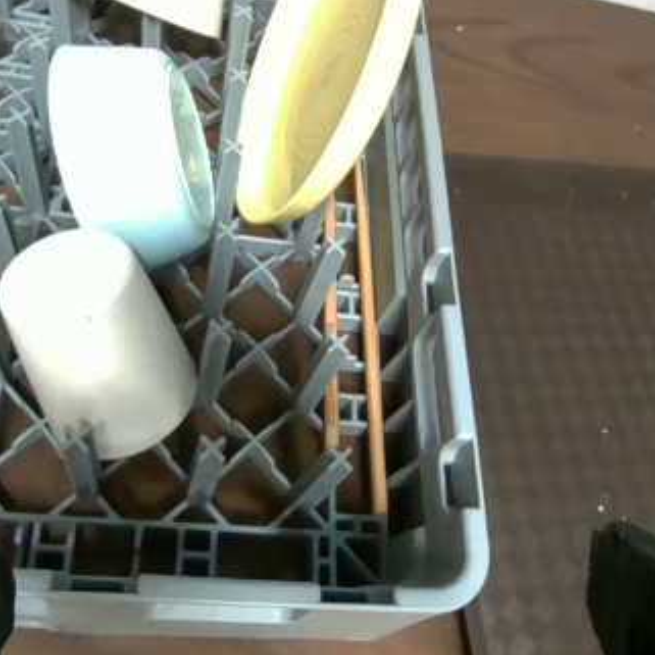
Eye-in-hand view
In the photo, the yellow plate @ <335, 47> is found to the right of the gripper.
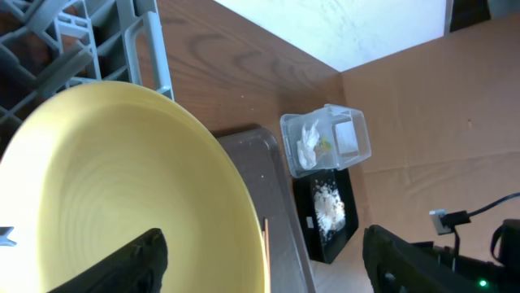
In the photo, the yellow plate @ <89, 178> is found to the left of the gripper.
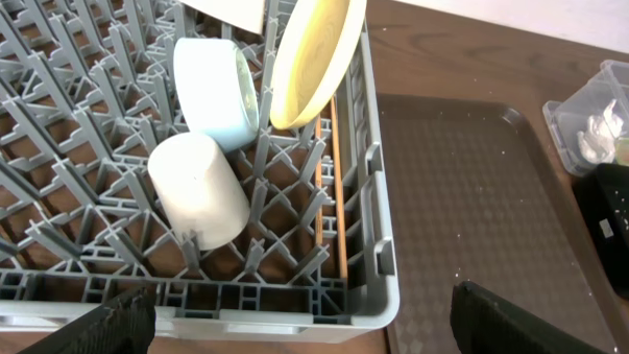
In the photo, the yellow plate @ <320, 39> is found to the right of the gripper.
